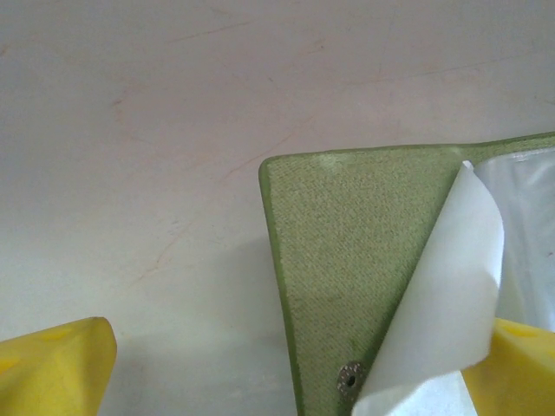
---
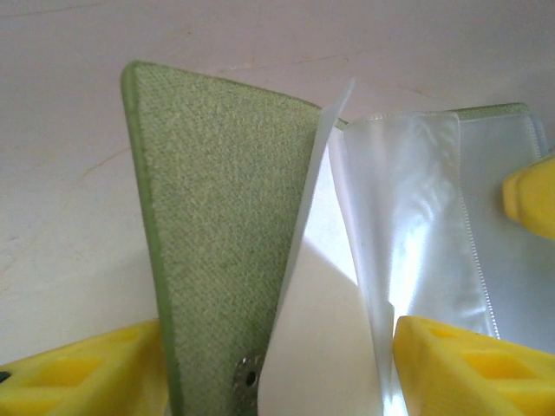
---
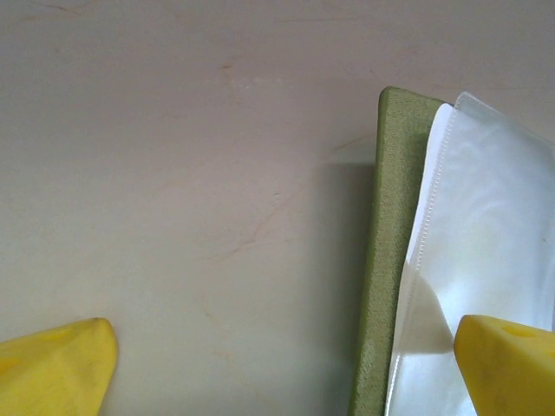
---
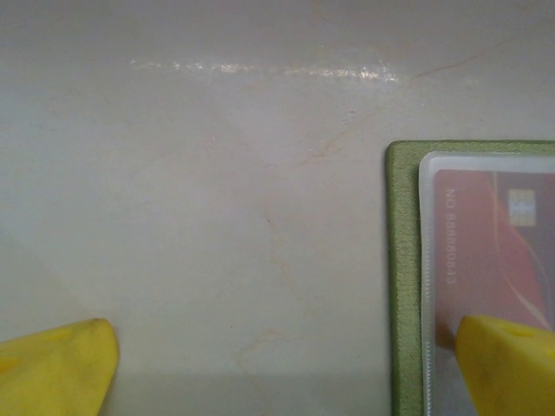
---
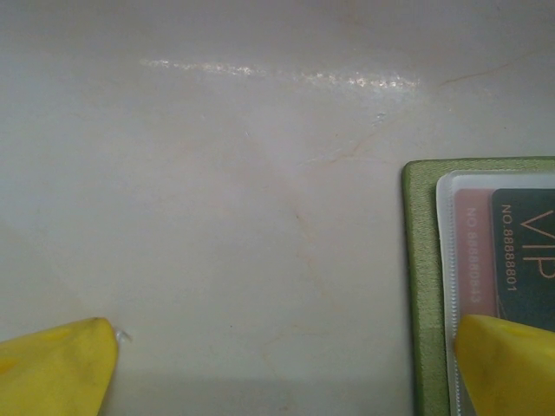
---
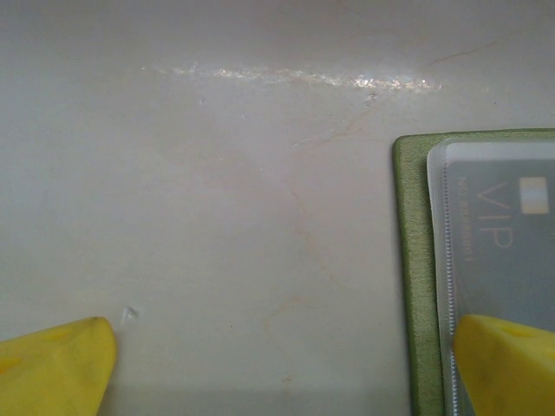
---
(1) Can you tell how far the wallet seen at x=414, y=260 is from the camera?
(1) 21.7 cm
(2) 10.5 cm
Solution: (2) 10.5 cm
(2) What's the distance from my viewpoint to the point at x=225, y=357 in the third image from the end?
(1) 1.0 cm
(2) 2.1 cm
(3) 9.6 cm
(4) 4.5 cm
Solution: (3) 9.6 cm
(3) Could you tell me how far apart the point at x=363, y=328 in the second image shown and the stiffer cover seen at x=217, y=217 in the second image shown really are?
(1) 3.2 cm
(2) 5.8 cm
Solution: (2) 5.8 cm
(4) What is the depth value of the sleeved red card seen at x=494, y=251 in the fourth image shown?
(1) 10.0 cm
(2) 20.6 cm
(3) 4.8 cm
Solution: (1) 10.0 cm
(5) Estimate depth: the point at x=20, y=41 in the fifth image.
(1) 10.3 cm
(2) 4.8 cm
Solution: (1) 10.3 cm
